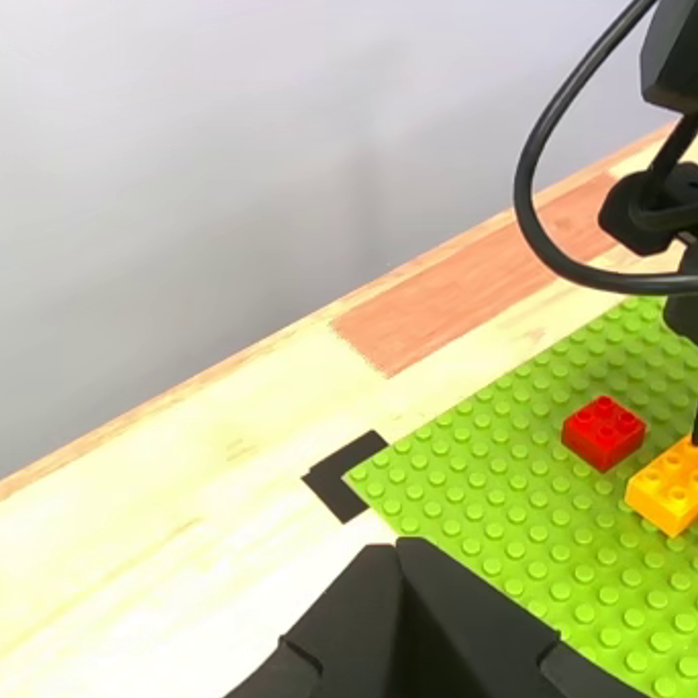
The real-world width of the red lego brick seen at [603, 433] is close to 3.6 centimeters.
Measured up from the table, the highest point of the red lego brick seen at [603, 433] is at 2.5 centimeters.
